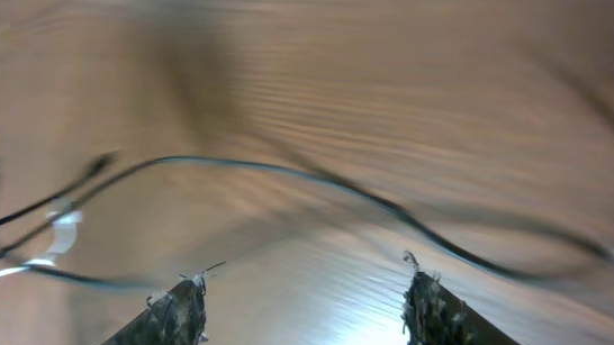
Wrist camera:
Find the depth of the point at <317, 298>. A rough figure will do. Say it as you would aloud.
twenty-nine centimetres
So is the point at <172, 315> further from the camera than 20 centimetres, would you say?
no
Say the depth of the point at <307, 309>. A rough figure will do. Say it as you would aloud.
twenty-nine centimetres
